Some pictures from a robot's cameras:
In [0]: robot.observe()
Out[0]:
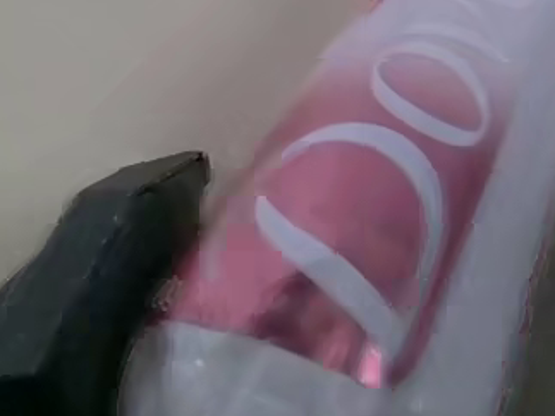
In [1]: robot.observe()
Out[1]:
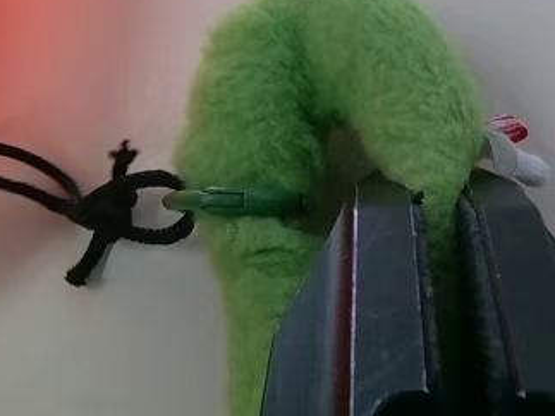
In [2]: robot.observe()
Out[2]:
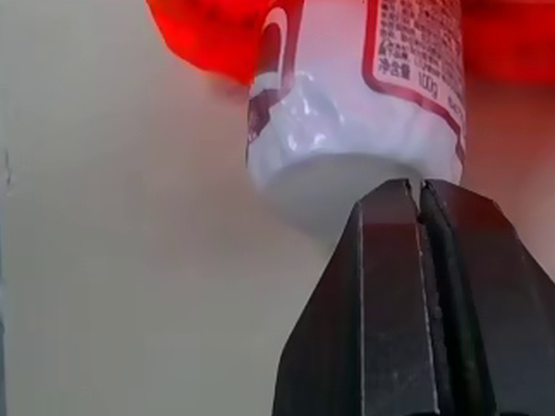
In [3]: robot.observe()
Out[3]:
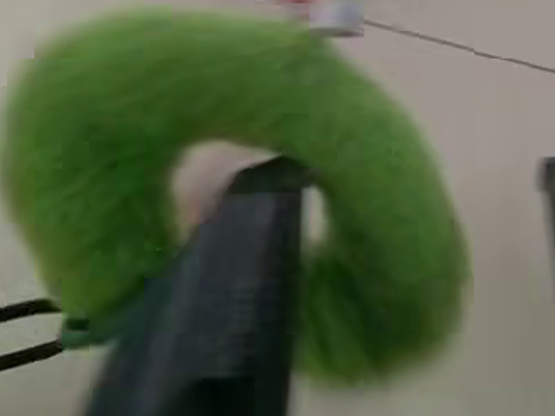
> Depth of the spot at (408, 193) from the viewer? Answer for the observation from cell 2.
3.5 inches.
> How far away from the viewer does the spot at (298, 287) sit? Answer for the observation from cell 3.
3.8 inches.
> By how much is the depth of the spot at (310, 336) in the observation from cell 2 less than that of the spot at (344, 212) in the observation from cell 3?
1.2 inches.
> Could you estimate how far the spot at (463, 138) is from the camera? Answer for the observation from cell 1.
3.2 inches.
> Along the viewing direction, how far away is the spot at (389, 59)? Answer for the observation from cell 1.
3.5 inches.
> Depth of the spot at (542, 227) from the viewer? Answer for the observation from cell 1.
2.8 inches.
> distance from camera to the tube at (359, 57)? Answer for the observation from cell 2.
4.1 inches.
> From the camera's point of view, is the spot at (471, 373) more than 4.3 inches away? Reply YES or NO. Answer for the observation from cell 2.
NO.
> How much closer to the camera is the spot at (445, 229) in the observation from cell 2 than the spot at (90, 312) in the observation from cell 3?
1.3 inches.
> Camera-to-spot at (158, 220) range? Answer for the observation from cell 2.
5.6 inches.
